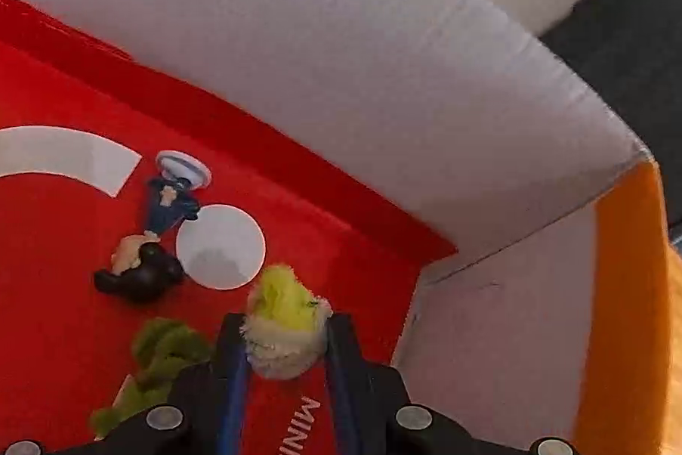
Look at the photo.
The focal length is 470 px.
**For a two-finger grasp, how wide is the fuzzy yellow-green chick at (285,323)?**
20mm

**At what distance from the camera does the fuzzy yellow-green chick at (285,323) appear?**
109mm

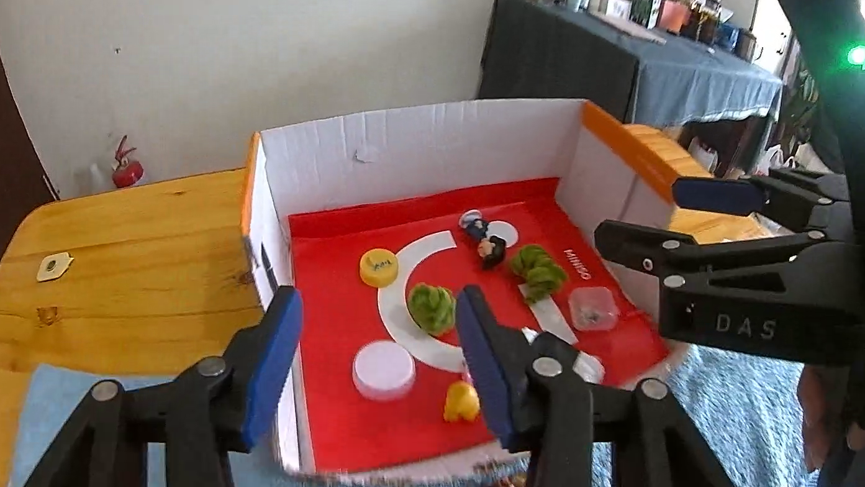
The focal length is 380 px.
**At what distance from the camera does the dark-draped side table at (626,65) appear?**
693mm

